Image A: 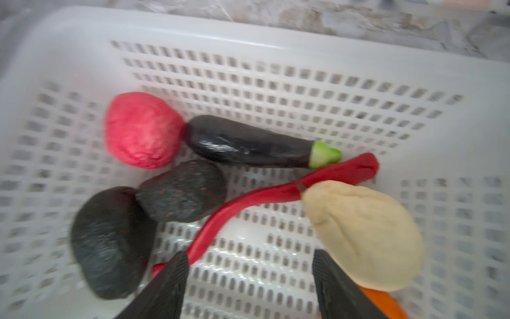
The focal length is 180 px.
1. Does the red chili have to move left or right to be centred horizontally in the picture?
left
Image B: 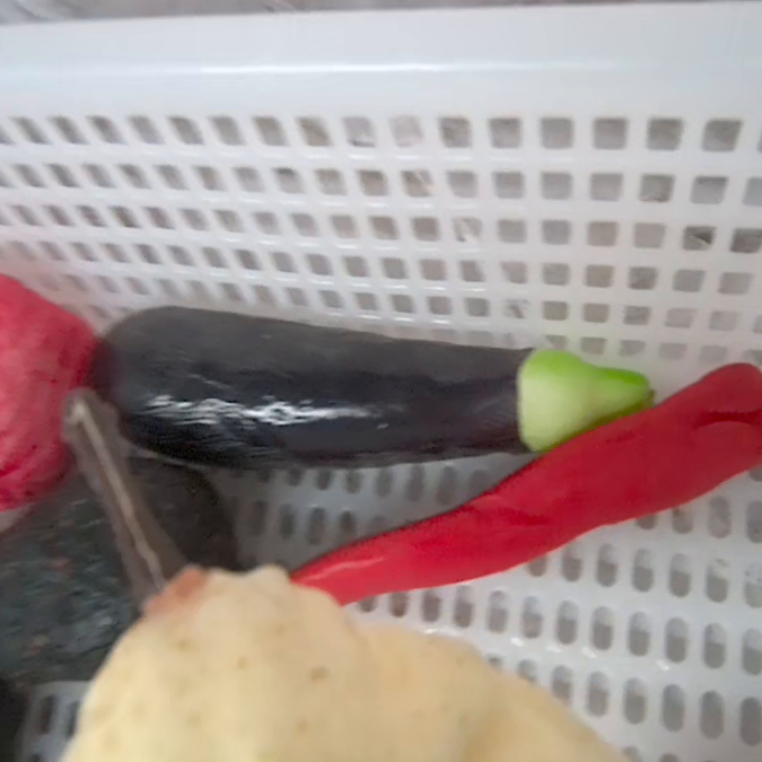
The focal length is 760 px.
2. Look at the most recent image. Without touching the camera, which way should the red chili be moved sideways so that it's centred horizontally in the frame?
left
